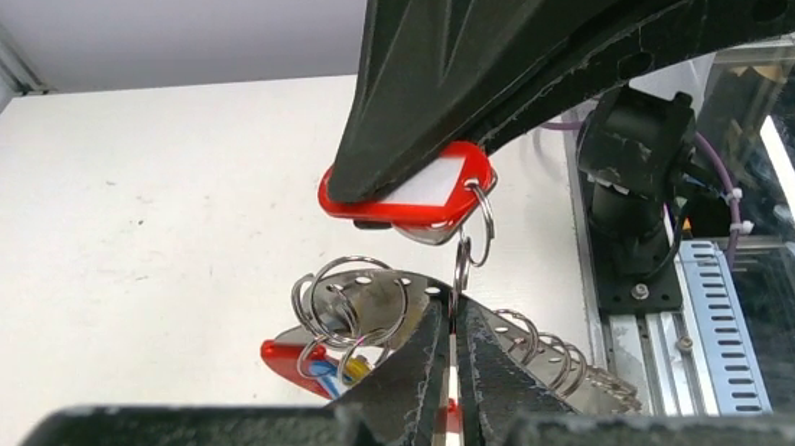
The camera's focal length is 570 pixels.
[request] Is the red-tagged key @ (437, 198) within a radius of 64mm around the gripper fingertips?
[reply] Yes.
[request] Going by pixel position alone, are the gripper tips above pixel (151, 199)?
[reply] No.
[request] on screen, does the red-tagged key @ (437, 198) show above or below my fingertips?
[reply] Above.
